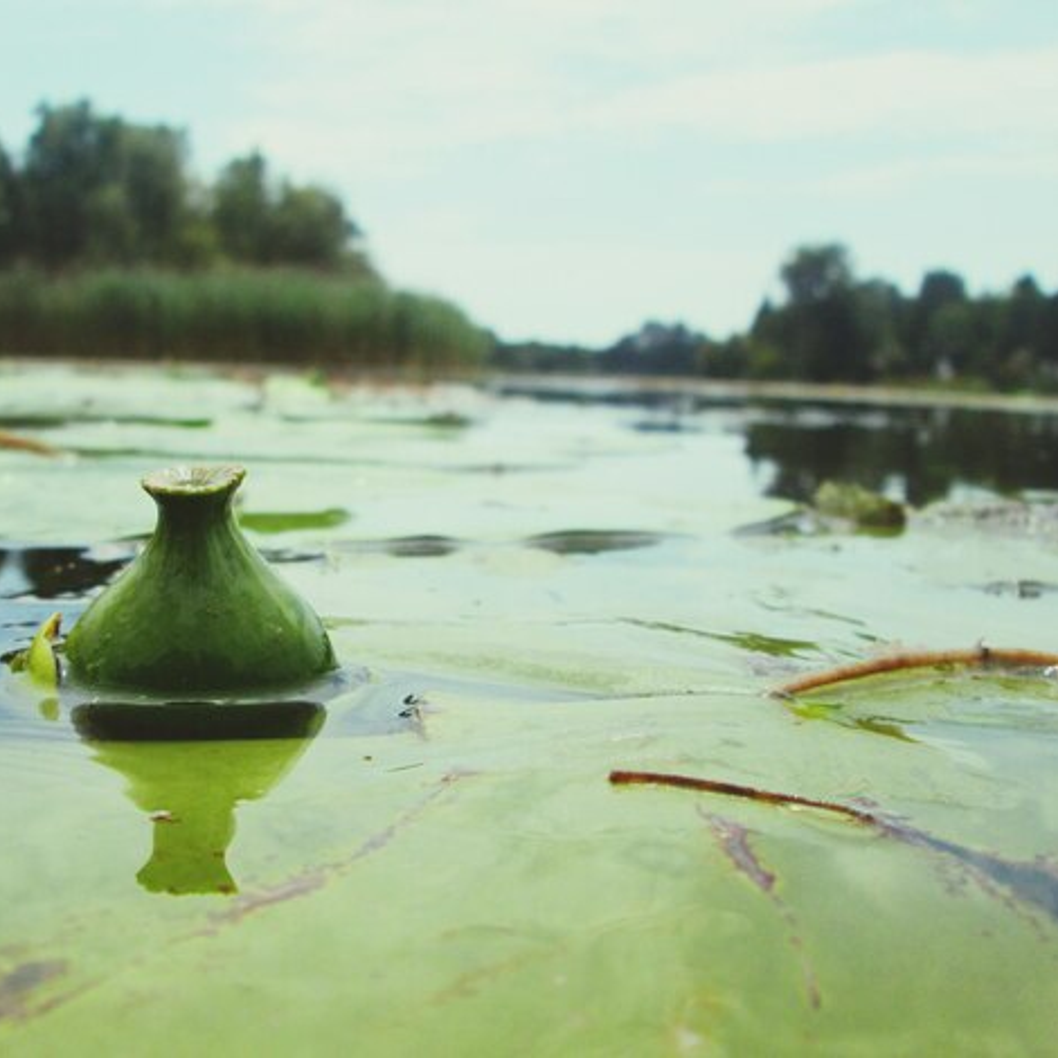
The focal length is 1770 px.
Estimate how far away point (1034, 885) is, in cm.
17.0
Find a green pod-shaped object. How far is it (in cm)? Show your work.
Pixel: (199, 604)
Opposite edges: (106, 588), (325, 631)
Size in pixels = √((325 - 106)² + (631 - 588)²) = 223 px
Real size ≈ 2.9 cm
Distance = focal length · real size / size in pixels = 1770 · 2.9 / 223 = 23.0 cm
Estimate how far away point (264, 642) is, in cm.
22.9
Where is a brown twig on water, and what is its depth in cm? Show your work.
Pixel: (743, 793)
Opposite edges: (611, 773), (888, 825)
Size in pixels = √((888 - 611)² + (825 - 773)²) = 282 px
Real size ≈ 2.9 cm
Distance = focal length · real size / size in pixels = 1770 · 2.9 / 282 = 18.2 cm
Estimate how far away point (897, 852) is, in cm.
17.4
